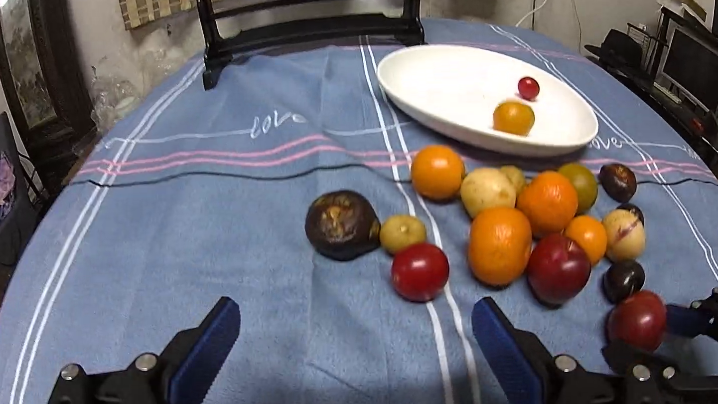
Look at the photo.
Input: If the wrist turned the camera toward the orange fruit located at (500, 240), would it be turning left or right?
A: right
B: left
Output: A
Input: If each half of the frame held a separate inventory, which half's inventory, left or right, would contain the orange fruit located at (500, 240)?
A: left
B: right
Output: B
